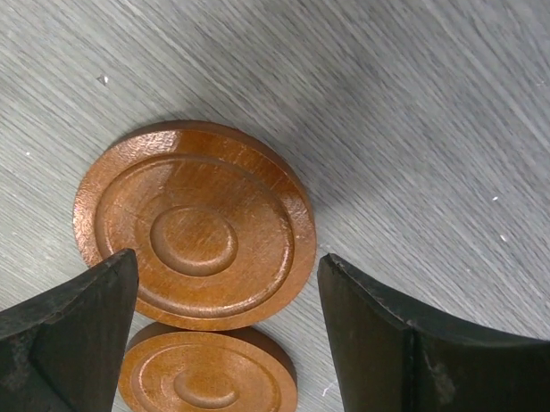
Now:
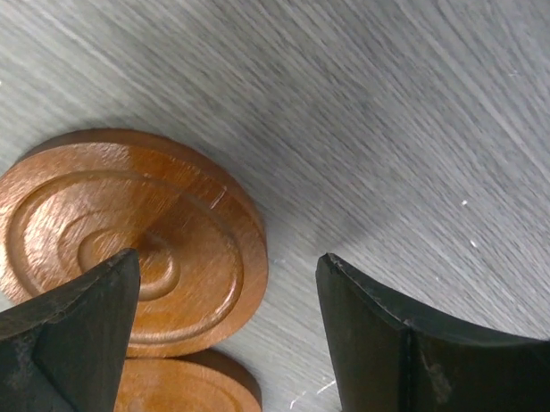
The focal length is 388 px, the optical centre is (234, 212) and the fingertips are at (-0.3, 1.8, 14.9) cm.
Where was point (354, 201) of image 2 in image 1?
[395, 192]
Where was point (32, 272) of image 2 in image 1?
[111, 242]
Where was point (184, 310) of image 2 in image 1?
[237, 286]
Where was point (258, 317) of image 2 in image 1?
[300, 298]
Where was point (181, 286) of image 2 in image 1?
[237, 263]
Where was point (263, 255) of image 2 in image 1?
[312, 237]
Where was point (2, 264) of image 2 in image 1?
[87, 234]
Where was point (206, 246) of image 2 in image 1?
[263, 226]
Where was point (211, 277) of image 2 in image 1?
[264, 256]
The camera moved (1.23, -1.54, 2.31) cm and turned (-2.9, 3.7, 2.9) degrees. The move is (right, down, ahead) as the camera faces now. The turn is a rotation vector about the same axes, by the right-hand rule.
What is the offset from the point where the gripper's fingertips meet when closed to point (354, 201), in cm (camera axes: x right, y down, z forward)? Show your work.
Same point in image 1: (395, 192)
Lens distortion: small
With the camera's turn undone = (395, 192) rotated by (2.9, -3.7, -2.9) degrees = (365, 166)
Shift in y = 166 - 201 = -35 px
Pixels from centre = 166 - 212 = -46 px
Depth = (focal length × move down - pixels from centre × move ahead) / shift = (388 × (-1.54) - (-46) × 2.31) / (-35) = (-597.52 - (-106.26)) / (-35) = -491.26 / (-35) = 14.0 cm
Right of the camera = (x - centre x) × depth / focal length = (354 - 234) × 14.0 / 388 = 4.3 cm
Down from the camera = (y - centre y) × depth / focal length = (201 - 212) × 14.0 / 388 = -0.4 cm
Offset = (right, down, depth) - fingertips = (4.3, -0.4, 14.0) - (-0.3, 1.8, 14.9) = (4.6, -2.2, -0.9) cm
Would closing now pinch that exact spot? no
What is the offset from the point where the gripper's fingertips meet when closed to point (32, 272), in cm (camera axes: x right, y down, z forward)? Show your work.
Same point in image 1: (111, 242)
Lens distortion: small
With the camera's turn undone = (111, 242) rotated by (2.9, -3.7, -2.9) degrees = (84, 230)
Shift in x = 84 - 32 = 52 px
Pixels from centre = 84 - 234 = -150 px
Depth = (focal length × move right - pixels from centre × move ahead) / shift = (388 × 1.23 - (-150) × 2.31) / 52 = (477.24 - (-346.5)) / 52 = 823.74 / 52 = 15.8 cm
Right of the camera = (x - centre x) × depth / focal length = (32 - 234) × 15.8 / 388 = -8.2 cm
Down from the camera = (y - centre y) × depth / focal length = (272 - 212) × 15.8 / 388 = 2.4 cm
Offset = (right, down, depth) - fingertips = (-8.2, 2.4, 15.8) - (-0.3, 1.8, 14.9) = (-7.9, 0.6, 0.9) cm
Would closing now pinch that exact spot? no
